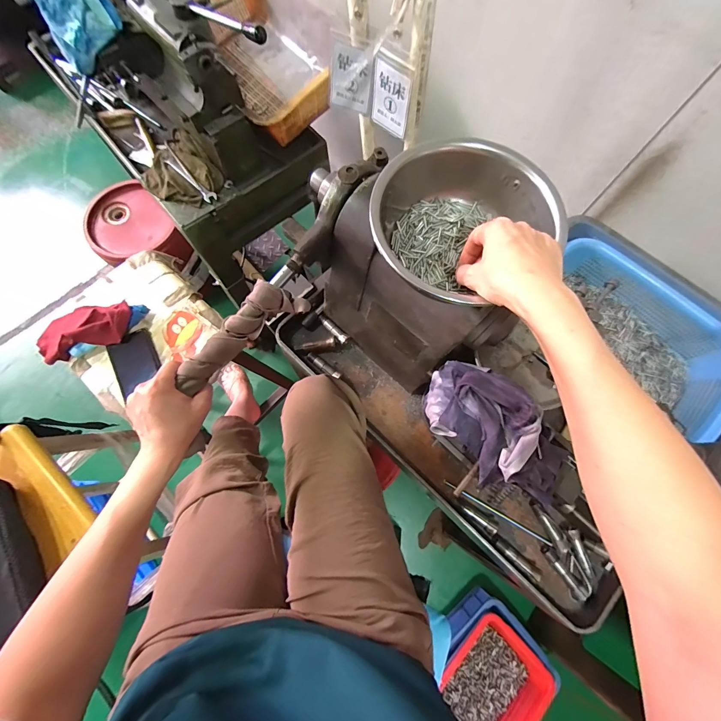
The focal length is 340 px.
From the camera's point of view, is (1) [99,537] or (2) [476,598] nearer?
(1) [99,537]

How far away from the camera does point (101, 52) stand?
0.570m

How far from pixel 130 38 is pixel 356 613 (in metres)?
0.983

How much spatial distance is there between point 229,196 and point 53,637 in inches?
27.62

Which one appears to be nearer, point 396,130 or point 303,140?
point 396,130

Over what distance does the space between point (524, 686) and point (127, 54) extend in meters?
1.725

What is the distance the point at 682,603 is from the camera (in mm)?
177

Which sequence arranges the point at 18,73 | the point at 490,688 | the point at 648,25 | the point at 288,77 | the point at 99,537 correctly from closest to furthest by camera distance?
the point at 99,537
the point at 648,25
the point at 288,77
the point at 490,688
the point at 18,73

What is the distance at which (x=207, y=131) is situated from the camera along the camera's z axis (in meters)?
0.618

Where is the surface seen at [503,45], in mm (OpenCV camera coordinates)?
(263, -582, 620)

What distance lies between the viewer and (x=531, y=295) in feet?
0.806

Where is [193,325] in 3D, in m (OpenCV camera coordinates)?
(-0.321, -0.067, 0.643)

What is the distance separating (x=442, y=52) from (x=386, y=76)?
1.218 feet

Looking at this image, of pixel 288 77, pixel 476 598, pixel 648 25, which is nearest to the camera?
pixel 648 25

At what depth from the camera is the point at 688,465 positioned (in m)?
0.194

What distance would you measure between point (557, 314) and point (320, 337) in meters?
0.480

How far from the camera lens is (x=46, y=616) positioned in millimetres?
263

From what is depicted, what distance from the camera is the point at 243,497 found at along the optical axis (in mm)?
543

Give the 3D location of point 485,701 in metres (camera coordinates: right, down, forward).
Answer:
(0.345, 0.941, 0.926)

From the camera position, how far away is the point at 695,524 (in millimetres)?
182

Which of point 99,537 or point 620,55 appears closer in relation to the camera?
point 99,537

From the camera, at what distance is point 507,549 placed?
1.743 feet

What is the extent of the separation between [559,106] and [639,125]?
14.4 cm
